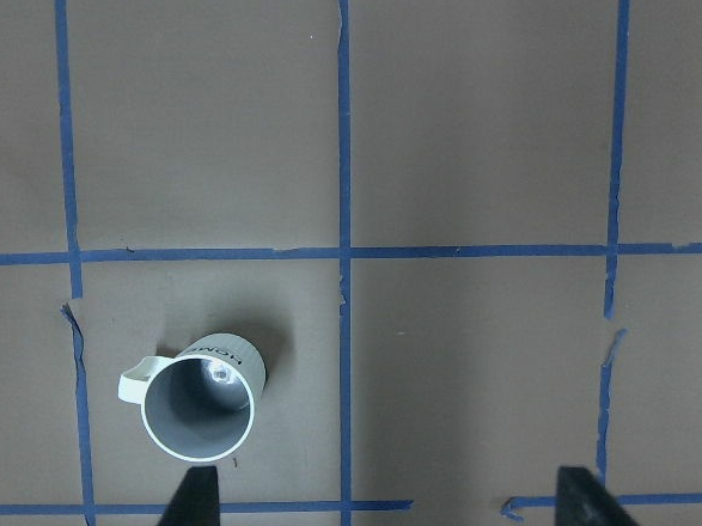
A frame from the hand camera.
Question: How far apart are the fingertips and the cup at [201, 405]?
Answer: 37.3 cm.

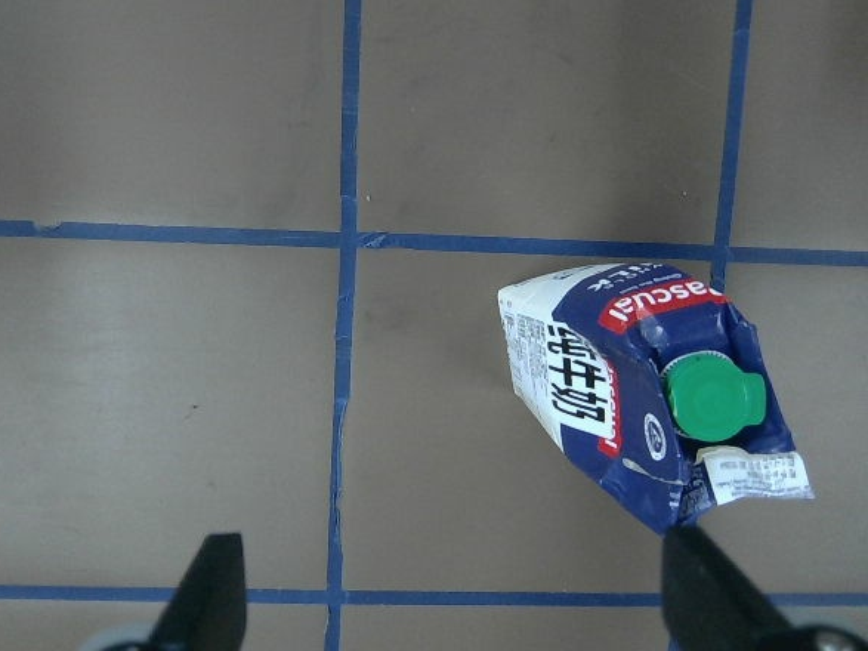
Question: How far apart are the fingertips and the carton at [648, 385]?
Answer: 13.1 cm.

